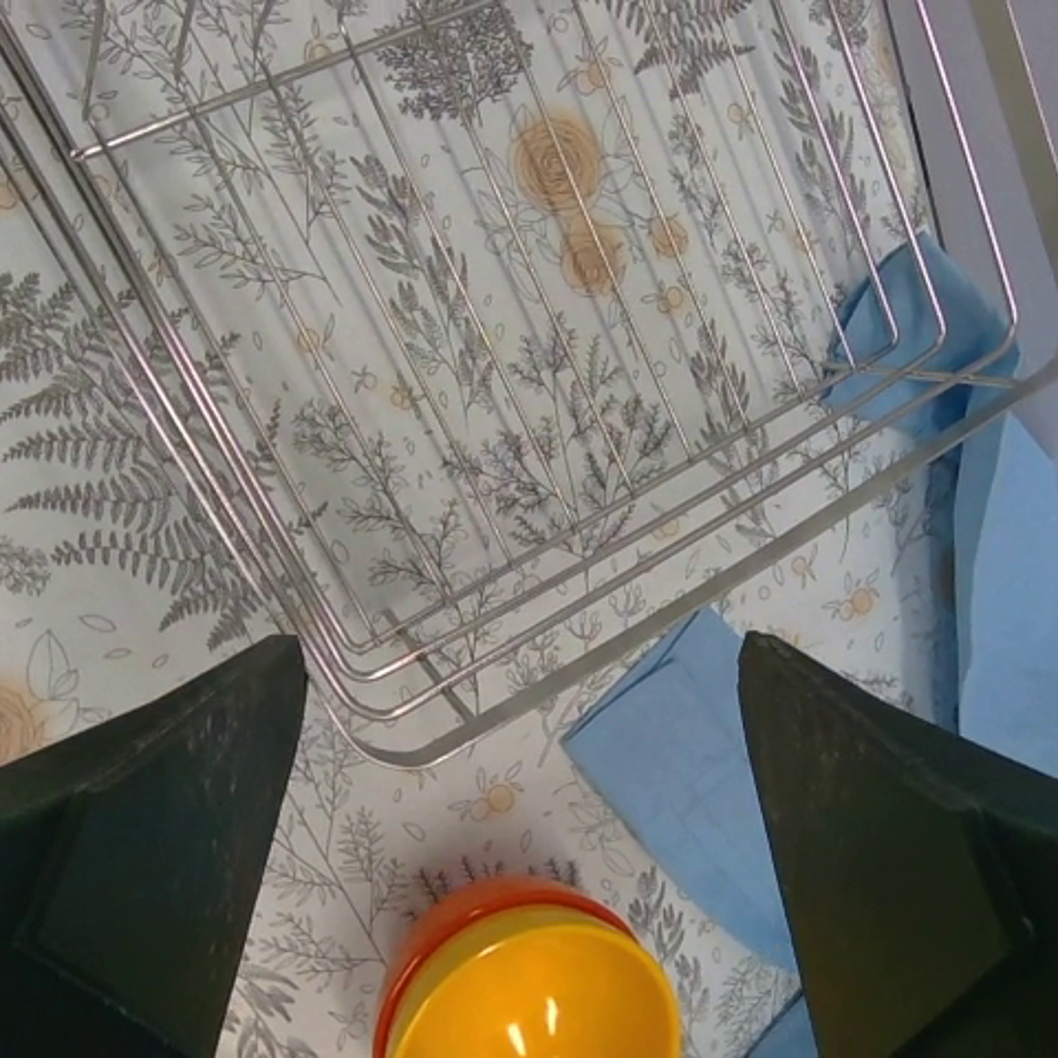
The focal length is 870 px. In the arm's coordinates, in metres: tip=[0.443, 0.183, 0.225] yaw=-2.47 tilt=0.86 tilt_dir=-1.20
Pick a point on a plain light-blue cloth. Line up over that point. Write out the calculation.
Plain light-blue cloth: at (1052, 704)
Going straight down, the gripper lands at: (351, 555)
Offset right in the picture ≈ 0.350 m
Offset up in the picture ≈ -0.082 m
Picture right, in the arm's axes = (cos(yaw), sin(yaw)) = (cos(-2.47), sin(-2.47)) = (-0.783, -0.622)
Picture up, in the arm's axes = (-sin(yaw), cos(yaw)) = (0.622, -0.783)
Move = offset right × picture right + offset up × picture up = 0.350 × (-0.783, -0.622) + (-0.082) × (0.622, -0.783) = (-0.325, -0.153) m
Target = tip + move = (0.443, 0.183) + (-0.325, -0.153) = (0.118, 0.030) m
Length of the move = √((-0.325)² + (-0.153)²) = 0.359 m
Lined up before moving (within 0.02 m)? 0.359 ≥ 0.02, so no
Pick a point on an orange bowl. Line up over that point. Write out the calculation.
Orange bowl: at (479, 898)
Going straight down, the gripper lands at: (351, 555)
Offset right in the picture ≈ 0.041 m
Offset up in the picture ≈ -0.127 m
Picture right, in the arm's axes = (cos(yaw), sin(yaw)) = (cos(-2.47), sin(-2.47)) = (-0.783, -0.622)
Picture up, in the arm's axes = (-sin(yaw), cos(yaw)) = (0.622, -0.783)
Move = offset right × picture right + offset up × picture up = 0.041 × (-0.783, -0.622) + (-0.127) × (0.622, -0.783) = (-0.111, 0.074) m
Target = tip + move = (0.443, 0.183) + (-0.111, 0.074) = (0.332, 0.257) m
Length of the move = √((-0.111)² + 0.074²) = 0.133 m
Lined up before moving (within 0.02 m)? 0.133 ≥ 0.02, so no
